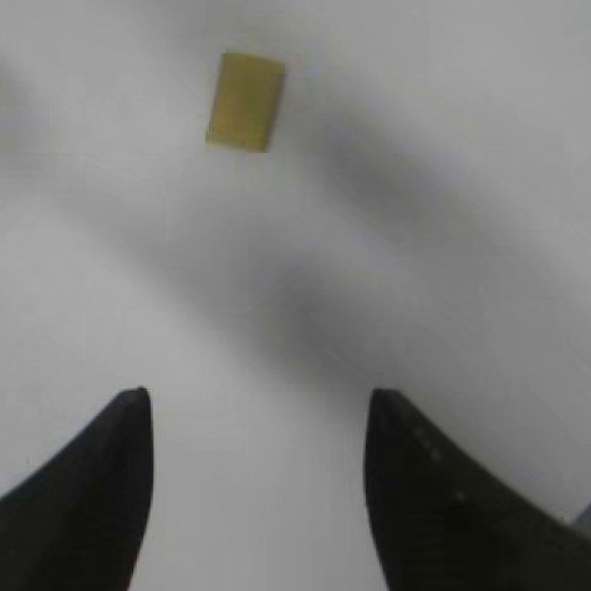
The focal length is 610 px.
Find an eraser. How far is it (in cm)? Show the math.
Location: (245, 103)
Edges: (236, 148), (255, 54)
Size in pixels = √((255 − 236)² + (148 − 54)²) = 96 px
True size ≈ 3.3 cm
Depth = focal length × true size ÷ size in pixels = 610 × 3.3 ÷ 96 = 21.0 cm
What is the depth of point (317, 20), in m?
0.22
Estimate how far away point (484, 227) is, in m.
0.24
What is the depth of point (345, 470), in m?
0.26
